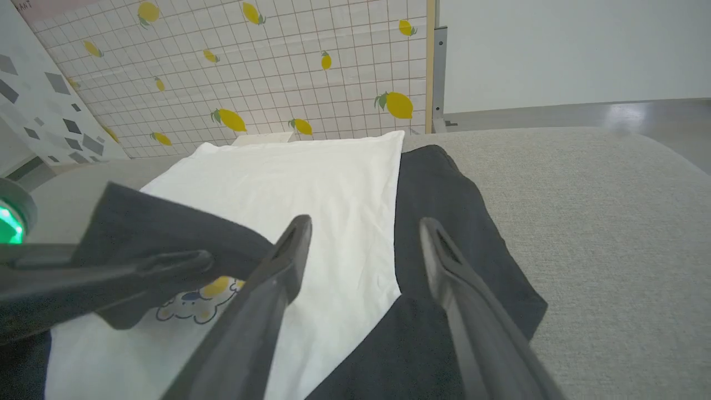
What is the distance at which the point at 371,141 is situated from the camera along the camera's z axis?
0.41 metres

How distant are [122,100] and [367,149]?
3.650 feet

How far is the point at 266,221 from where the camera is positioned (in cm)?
29.1

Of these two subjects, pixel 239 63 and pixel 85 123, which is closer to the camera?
pixel 239 63

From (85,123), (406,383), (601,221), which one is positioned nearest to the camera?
(406,383)

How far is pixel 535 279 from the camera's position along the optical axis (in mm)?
203

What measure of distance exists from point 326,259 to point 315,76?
74.5 centimetres

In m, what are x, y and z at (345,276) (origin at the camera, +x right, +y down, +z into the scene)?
(-0.008, 0.064, 0.227)

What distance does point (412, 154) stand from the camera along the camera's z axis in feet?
1.16

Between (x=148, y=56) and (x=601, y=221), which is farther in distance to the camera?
(x=148, y=56)

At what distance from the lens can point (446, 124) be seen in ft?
3.54

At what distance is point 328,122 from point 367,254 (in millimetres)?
774

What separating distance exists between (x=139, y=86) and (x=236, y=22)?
0.47 m

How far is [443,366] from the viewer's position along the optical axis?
0.17 m

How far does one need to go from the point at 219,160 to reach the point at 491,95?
3.126ft

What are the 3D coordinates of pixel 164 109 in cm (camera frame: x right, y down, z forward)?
(-70.5, -33.3, 99.5)

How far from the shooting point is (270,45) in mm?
798

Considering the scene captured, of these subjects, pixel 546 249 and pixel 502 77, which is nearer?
pixel 546 249

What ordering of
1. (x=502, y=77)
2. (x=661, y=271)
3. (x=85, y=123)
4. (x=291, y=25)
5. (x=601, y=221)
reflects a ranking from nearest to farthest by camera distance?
(x=661, y=271) < (x=601, y=221) < (x=291, y=25) < (x=502, y=77) < (x=85, y=123)

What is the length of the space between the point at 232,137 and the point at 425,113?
71.3 centimetres

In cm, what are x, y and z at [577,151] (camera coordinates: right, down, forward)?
(26.9, -5.8, 32.4)

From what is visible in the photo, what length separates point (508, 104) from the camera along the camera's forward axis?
0.99m

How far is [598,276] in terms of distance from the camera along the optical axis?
198 millimetres
